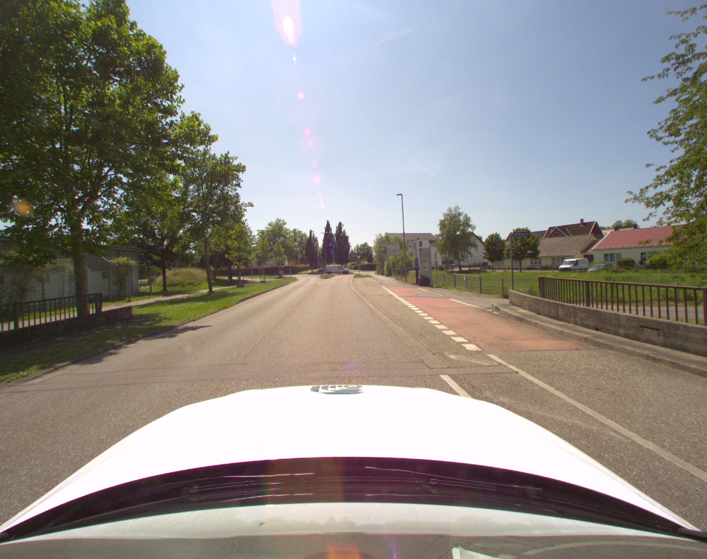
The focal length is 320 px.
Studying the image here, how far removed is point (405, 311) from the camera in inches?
426

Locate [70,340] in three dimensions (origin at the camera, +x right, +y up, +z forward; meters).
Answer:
(-6.73, -1.43, 7.12)

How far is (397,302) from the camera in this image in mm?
13344

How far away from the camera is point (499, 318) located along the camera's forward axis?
353 inches

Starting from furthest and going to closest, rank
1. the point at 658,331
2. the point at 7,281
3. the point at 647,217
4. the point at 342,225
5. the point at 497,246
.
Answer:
the point at 342,225 > the point at 497,246 > the point at 7,281 > the point at 647,217 > the point at 658,331

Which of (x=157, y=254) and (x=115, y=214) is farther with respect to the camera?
(x=157, y=254)

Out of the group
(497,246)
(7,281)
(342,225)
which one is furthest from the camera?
(342,225)

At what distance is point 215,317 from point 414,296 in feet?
31.7

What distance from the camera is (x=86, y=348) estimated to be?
6.27 meters

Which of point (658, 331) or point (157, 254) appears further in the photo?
point (157, 254)

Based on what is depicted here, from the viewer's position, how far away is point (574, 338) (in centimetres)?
660

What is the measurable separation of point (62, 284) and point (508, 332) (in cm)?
2637

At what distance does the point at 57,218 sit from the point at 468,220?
232ft

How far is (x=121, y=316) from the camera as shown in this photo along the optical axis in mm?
9796

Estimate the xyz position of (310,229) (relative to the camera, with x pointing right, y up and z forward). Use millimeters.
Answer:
(-10201, 11602, 73211)

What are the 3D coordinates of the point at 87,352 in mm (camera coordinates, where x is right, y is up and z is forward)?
(-5378, -1448, 6097)

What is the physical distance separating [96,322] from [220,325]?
3.55 meters

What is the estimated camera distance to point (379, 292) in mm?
19046

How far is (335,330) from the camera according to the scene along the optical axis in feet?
25.0

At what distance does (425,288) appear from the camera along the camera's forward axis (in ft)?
77.2

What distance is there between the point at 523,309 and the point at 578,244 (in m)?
67.3

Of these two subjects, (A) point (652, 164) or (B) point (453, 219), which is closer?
(A) point (652, 164)

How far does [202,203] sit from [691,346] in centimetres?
2706
